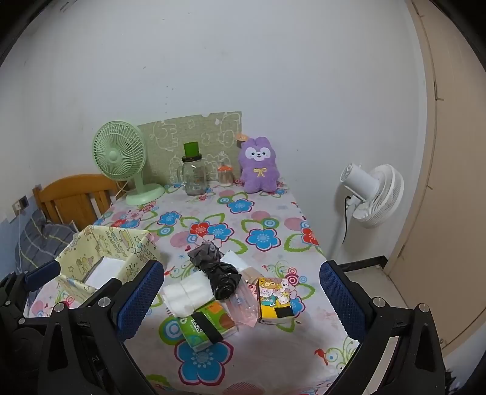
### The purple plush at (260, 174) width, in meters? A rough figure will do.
Probably around 0.12m.

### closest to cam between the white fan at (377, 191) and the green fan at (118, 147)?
Going with the green fan.

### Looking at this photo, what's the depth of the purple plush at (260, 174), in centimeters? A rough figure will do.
Depth: 63cm.

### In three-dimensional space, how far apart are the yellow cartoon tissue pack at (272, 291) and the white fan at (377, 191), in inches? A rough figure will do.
Straight line: 24in.

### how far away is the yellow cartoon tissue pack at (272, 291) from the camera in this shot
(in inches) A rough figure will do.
Maybe 10in.

